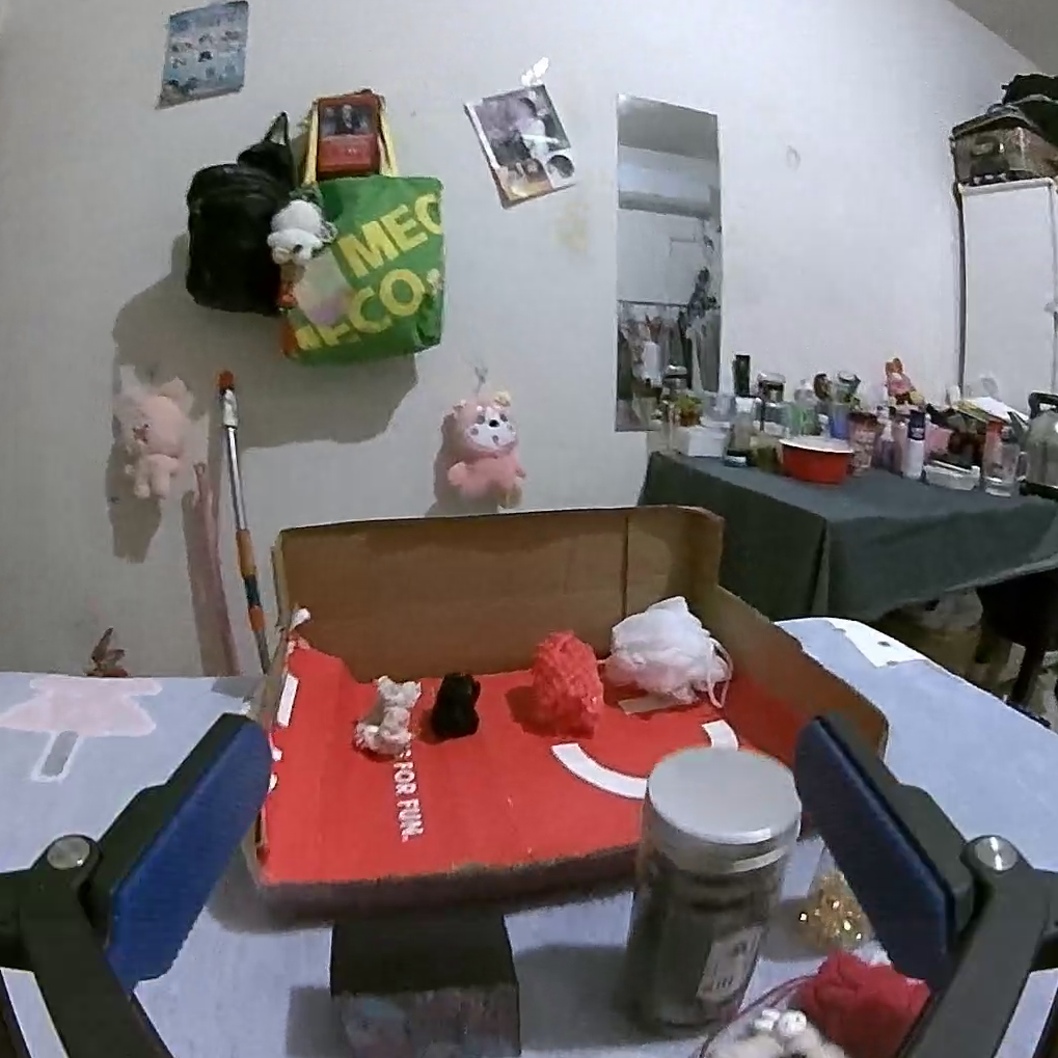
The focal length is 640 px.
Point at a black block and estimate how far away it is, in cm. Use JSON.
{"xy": [426, 982], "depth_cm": 18.1}
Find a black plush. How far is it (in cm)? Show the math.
Position in the image: (454, 706)
Opposite edges: (453, 740), (455, 674)
Apparent size = √((455 - 453)² + (740 - 674)²) = 66 px
Actual size ≈ 4.7 cm
Depth = focal length · actual size / apparent size = 640 · 4.7 / 66 = 45.6 cm
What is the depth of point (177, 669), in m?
1.398
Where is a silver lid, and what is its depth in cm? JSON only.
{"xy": [723, 798], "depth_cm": 19.6}
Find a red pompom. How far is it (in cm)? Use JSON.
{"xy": [861, 1003], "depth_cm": 18.4}
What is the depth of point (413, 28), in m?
1.137
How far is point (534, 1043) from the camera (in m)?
0.207
